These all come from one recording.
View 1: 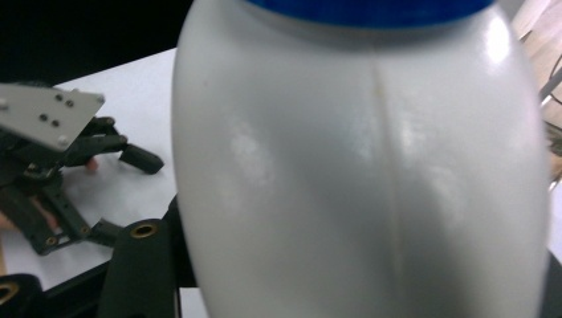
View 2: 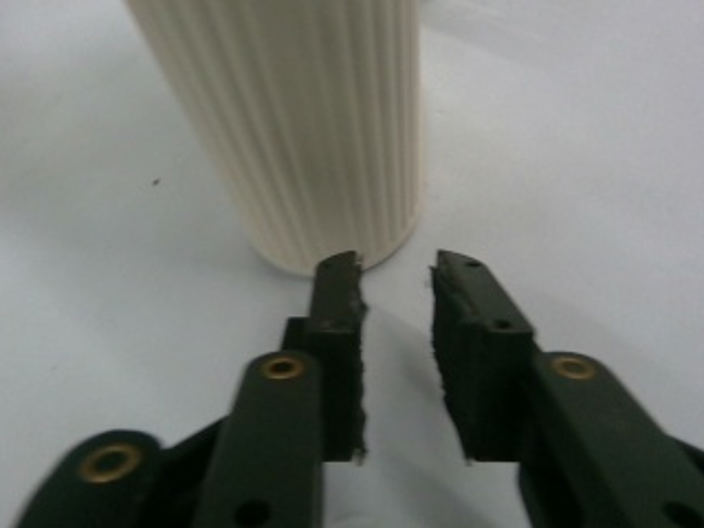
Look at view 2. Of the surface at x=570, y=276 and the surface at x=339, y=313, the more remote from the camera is the surface at x=570, y=276.
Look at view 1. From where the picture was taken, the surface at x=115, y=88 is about 41.4 centimetres away.
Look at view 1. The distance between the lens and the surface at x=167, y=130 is 36.3 centimetres.
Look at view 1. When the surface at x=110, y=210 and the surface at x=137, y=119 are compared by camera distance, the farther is the surface at x=137, y=119.
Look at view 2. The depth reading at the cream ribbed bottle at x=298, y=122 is 9.3 centimetres.
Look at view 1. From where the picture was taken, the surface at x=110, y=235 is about 23.7 centimetres away.
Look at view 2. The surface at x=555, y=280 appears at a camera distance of 13.1 centimetres.
